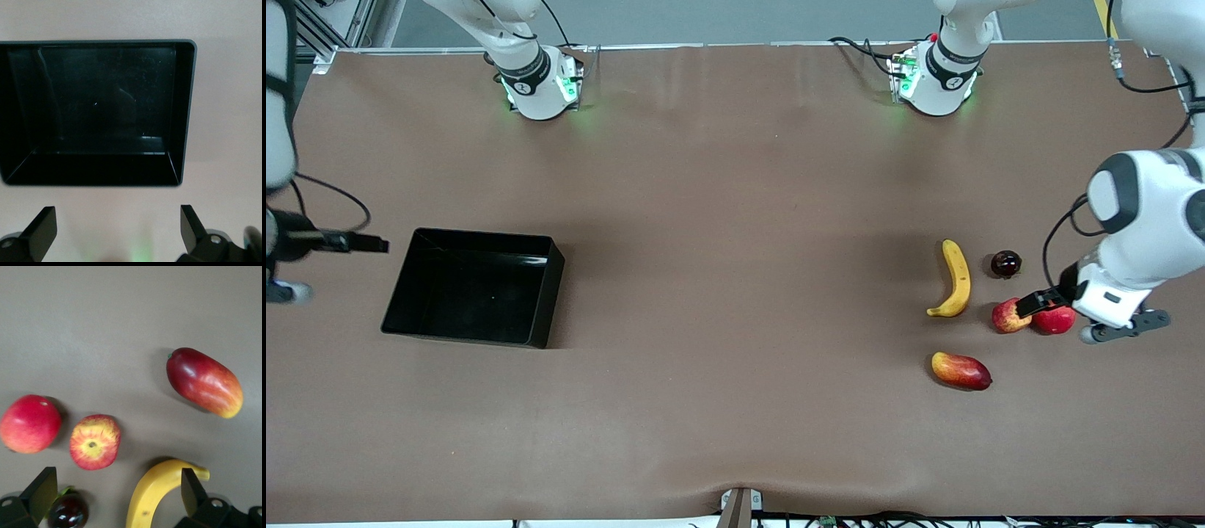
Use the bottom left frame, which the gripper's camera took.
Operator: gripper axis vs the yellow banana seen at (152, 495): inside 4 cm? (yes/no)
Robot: no
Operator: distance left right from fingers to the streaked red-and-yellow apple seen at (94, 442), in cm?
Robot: 3.7 cm left
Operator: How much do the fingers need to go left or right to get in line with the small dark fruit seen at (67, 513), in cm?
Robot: 8.1 cm left
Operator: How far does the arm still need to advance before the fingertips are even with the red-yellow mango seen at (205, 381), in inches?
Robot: 4.4 in
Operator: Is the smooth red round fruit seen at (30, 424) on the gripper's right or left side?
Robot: left
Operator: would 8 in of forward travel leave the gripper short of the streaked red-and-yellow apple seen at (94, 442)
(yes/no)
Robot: no
